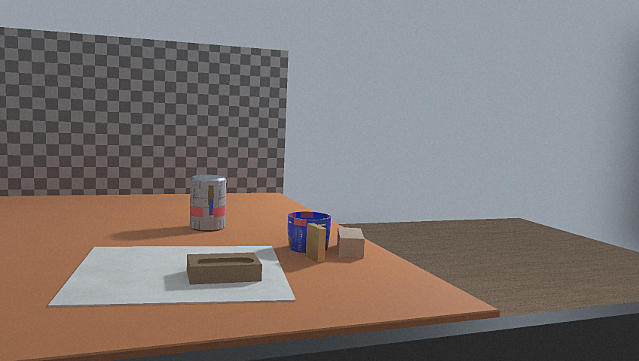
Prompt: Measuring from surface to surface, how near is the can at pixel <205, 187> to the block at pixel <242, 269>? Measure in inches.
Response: 11

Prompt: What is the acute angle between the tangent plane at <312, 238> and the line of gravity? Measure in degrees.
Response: 0

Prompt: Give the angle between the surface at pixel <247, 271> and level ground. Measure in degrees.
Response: 90

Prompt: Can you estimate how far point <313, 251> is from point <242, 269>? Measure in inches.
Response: 7

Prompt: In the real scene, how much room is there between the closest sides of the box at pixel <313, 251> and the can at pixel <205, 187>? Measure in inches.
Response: 10

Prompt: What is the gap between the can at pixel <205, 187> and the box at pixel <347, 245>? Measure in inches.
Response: 10

